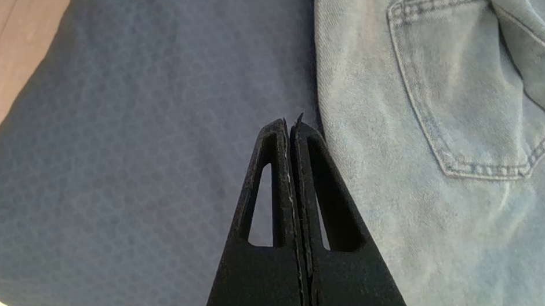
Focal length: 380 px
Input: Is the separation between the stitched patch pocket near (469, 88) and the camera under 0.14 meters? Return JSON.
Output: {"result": false}
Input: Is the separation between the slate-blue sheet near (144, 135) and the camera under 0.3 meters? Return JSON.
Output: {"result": true}
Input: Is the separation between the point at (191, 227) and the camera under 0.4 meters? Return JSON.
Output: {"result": true}
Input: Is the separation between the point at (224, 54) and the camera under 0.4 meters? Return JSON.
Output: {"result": true}
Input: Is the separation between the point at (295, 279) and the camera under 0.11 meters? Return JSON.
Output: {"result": true}
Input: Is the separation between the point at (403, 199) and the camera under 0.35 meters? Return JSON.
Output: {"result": true}
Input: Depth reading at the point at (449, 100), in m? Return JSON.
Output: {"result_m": 0.287}
